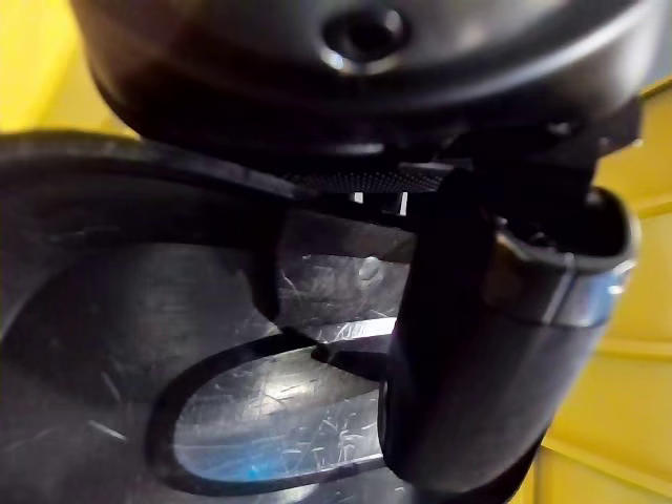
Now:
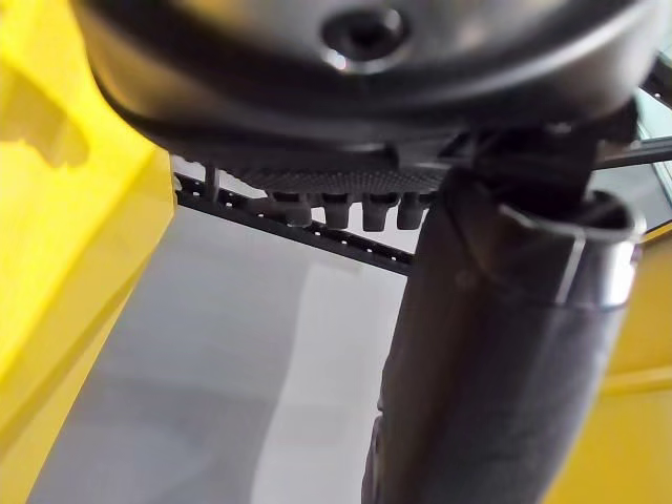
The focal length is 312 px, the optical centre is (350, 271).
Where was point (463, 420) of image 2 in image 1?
on the gripper
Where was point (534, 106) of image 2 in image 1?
on the gripper
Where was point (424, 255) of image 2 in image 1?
on the gripper
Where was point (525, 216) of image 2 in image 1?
on the gripper
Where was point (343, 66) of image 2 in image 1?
moved
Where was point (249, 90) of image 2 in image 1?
on the gripper
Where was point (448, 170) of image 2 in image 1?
on the gripper
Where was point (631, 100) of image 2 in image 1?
on the gripper
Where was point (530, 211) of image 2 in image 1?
on the gripper
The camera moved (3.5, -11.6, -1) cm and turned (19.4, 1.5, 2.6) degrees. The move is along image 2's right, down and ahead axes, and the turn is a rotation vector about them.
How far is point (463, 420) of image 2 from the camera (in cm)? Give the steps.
In image 1: it moves with the camera, so can't triangulate
Estimated depth: about 5.7 cm
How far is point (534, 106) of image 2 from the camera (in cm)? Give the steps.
In image 1: it moves with the camera, so can't triangulate
Estimated depth: about 4.5 cm
